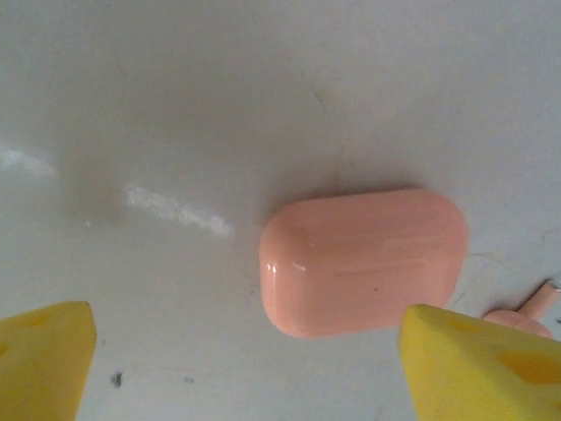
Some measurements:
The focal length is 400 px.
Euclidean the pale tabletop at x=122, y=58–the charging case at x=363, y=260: 8.1 centimeters
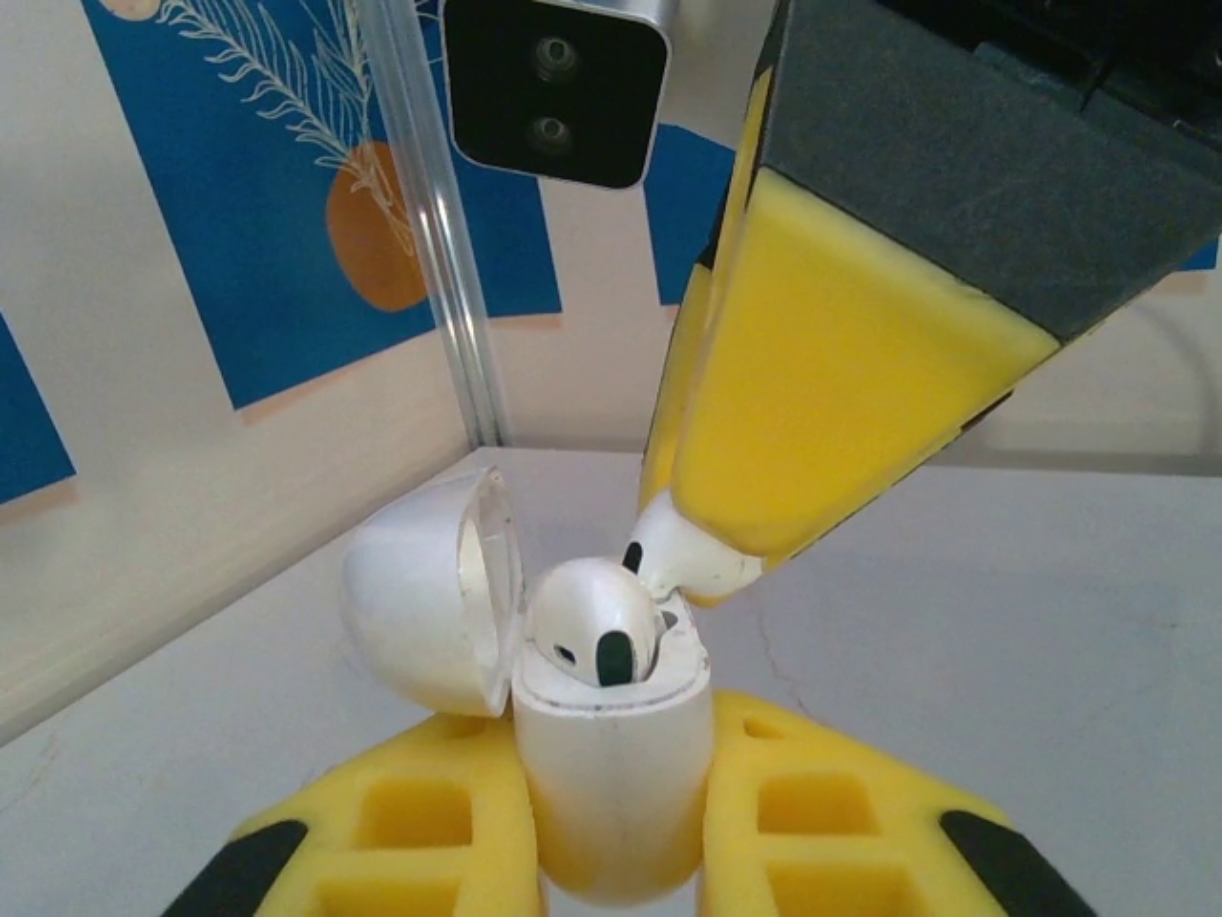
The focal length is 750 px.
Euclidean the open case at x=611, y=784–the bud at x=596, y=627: 1.4 centimeters
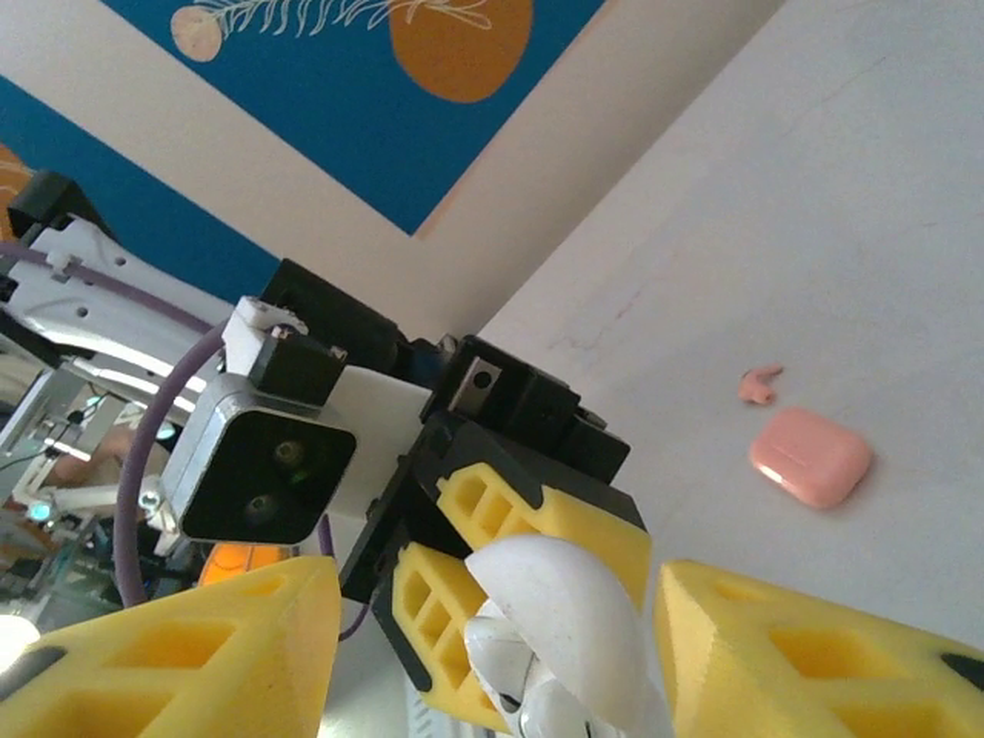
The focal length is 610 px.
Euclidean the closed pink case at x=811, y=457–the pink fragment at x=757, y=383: 7.3 centimeters
